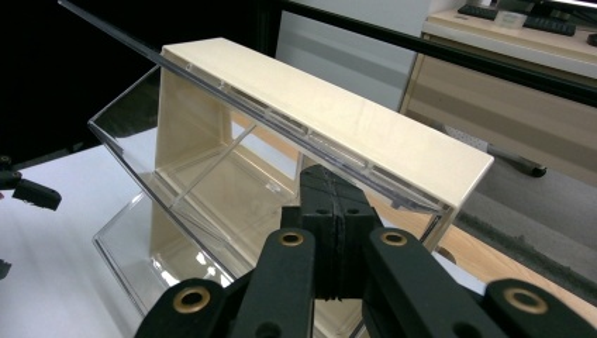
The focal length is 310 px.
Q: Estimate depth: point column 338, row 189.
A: 0.102 m
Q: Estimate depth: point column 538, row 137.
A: 1.184 m
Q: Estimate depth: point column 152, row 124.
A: 0.286 m
